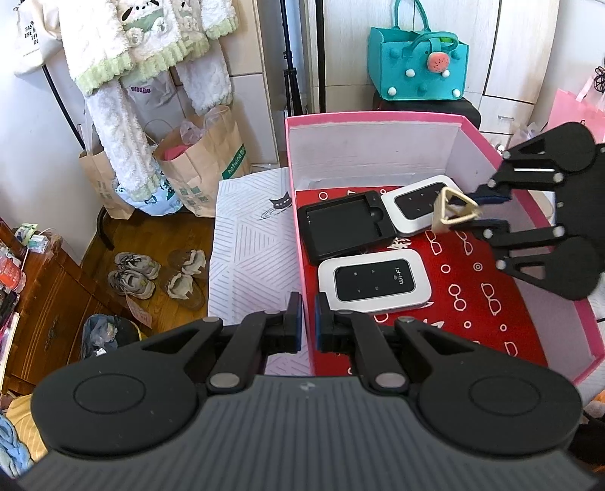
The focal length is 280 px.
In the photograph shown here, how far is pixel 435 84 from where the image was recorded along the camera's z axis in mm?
706

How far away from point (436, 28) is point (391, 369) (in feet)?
3.448

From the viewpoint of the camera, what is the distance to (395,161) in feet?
1.009

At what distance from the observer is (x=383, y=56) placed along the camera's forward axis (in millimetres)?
636

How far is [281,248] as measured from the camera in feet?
0.939

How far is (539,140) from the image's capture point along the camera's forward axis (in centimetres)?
15.3

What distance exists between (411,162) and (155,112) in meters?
1.131

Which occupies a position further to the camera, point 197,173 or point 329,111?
point 329,111

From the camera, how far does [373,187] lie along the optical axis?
32.2 centimetres

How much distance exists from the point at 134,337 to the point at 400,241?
2.182 ft

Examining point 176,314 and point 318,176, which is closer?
point 318,176

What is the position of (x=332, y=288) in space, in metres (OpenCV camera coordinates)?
(0.025, 0.048, 0.242)

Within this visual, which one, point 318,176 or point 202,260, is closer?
point 318,176

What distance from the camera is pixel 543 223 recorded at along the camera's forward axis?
0.170 m

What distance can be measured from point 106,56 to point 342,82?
748 mm

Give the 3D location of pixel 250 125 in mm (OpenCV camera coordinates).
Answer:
(-225, -450, 1111)

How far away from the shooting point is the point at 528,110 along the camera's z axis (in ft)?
2.974

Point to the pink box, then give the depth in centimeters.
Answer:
[378,119], 26.9 centimeters
